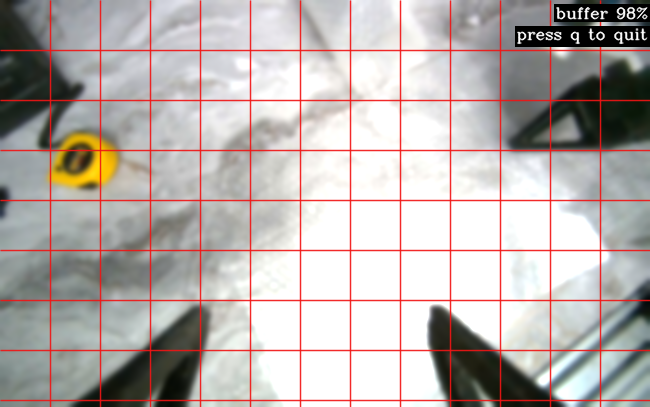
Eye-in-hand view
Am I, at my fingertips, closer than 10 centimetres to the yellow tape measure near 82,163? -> no
